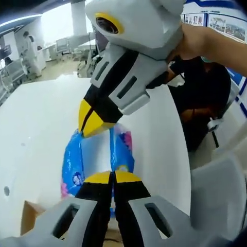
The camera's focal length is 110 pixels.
(1) In three-dimensional space, how far apart are the point at 105,111 and the blue soft pack at pixel 119,149 (inches)?
Solution: 2.1in
(2) Is the camera closer to the blue soft pack at pixel 119,149 than to the point at 154,149? Reply YES or NO.
Solution: YES
(3) Quick one: depth of the point at 95,73 (inches)?
Solution: 4.8in
(4) Give me the depth of the point at 105,111. (in inches)
Solution: 4.5in
(5) how far the point at 148,185 from the point at 143,63
(in inches)
Solution: 10.9in
(6) What distance separates the point at 95,73 from the point at 55,111 (inches)?
Solution: 14.9in
